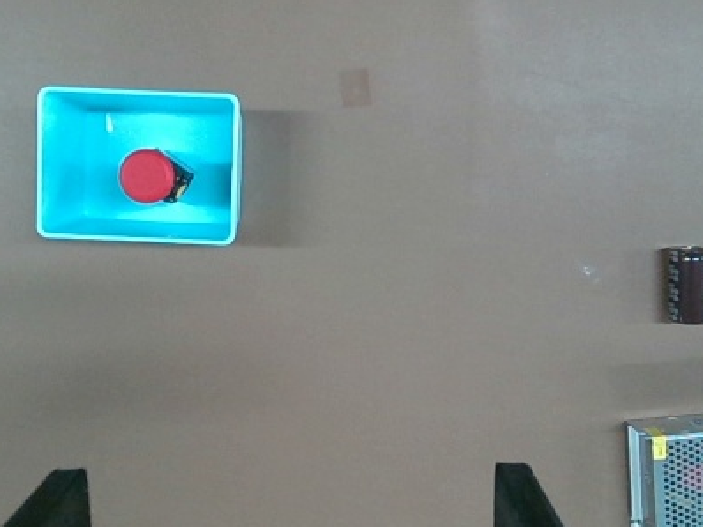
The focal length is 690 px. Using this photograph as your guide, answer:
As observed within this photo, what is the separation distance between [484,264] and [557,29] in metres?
0.200

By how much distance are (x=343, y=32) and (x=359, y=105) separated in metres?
0.059

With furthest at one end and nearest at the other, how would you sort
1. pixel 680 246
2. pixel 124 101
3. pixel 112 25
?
pixel 680 246 > pixel 112 25 > pixel 124 101

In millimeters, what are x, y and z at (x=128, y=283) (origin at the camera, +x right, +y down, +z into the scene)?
(-185, 16, 565)

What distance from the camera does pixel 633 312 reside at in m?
0.581

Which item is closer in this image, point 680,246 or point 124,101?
point 124,101

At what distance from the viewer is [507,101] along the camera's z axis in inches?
21.82

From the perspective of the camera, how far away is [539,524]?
0.125m

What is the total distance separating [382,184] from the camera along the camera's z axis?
56.0cm

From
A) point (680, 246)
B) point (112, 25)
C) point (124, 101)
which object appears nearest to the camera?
point (124, 101)

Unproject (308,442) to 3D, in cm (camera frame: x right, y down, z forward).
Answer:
(-3.7, 15.1, 58.7)

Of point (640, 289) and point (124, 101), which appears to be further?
point (640, 289)

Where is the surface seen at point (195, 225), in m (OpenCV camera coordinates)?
(-0.128, -0.031, 0.555)

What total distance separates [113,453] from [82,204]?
0.212 meters

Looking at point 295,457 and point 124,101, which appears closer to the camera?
point 124,101

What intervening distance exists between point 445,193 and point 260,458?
27.2cm

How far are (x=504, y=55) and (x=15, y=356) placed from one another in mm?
475

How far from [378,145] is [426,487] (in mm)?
292

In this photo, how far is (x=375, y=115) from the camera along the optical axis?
0.553 metres

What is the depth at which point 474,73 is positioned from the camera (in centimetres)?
55.0

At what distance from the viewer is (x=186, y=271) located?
565 millimetres

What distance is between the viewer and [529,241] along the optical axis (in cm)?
57.0

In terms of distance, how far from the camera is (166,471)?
1.924ft
